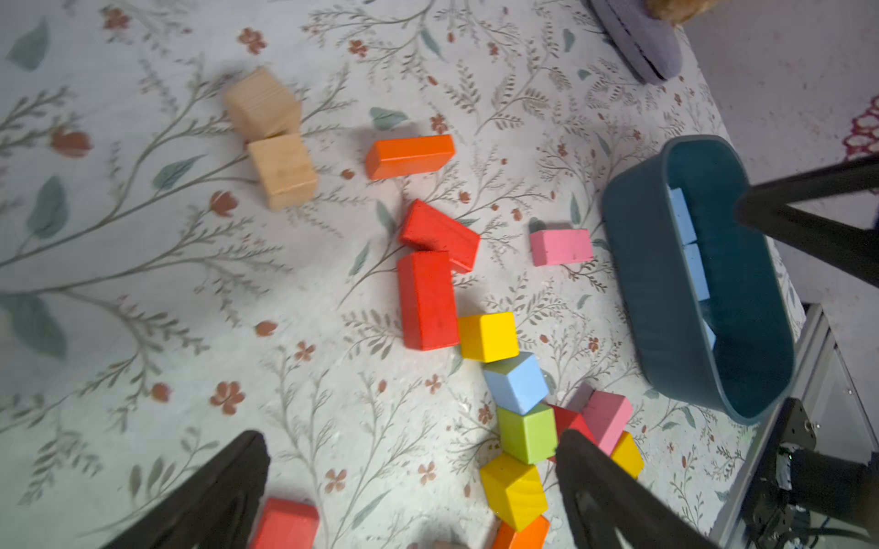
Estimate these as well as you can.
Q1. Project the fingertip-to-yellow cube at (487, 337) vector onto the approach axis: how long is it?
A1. 105 millimetres.

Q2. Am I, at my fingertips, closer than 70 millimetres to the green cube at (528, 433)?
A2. No.

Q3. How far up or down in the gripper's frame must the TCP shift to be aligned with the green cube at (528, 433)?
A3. 99 millimetres down.

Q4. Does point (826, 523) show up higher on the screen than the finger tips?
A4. No.

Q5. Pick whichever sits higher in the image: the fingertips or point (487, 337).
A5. Point (487, 337).

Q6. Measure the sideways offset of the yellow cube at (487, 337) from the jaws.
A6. 47 millimetres to the right.

